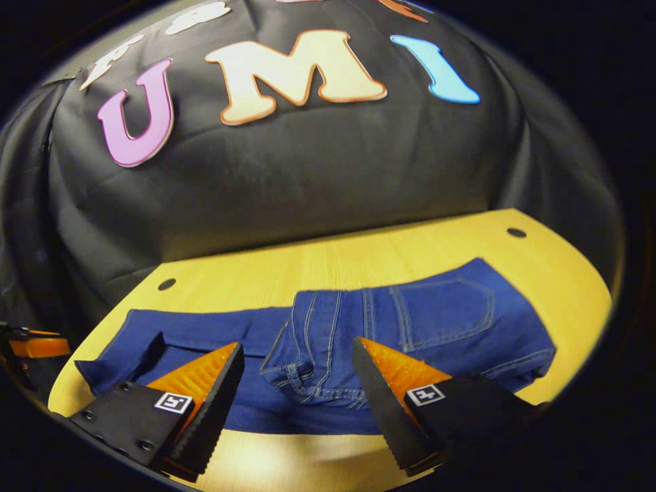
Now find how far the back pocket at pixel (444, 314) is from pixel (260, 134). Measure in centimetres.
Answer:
47.7 cm
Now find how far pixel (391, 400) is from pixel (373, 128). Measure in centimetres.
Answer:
50.1 cm
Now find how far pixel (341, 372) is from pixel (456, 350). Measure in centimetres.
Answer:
11.7 cm
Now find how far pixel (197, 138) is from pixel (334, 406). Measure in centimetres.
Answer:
57.5 cm
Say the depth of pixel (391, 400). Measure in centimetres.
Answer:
7.1 cm
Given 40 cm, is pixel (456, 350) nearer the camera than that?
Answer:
yes
